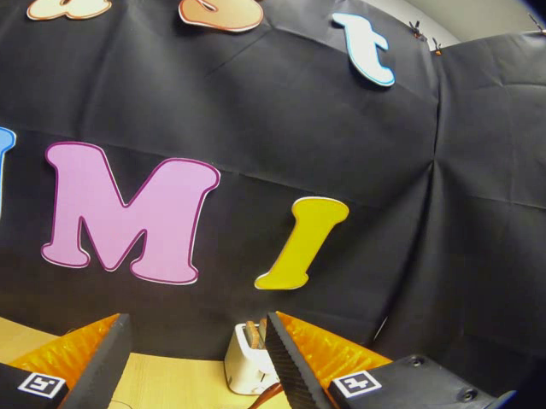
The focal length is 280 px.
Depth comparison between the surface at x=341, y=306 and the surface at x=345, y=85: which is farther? the surface at x=341, y=306
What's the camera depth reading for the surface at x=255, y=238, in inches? about 24.0 inches
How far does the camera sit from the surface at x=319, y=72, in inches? about 23.8 inches
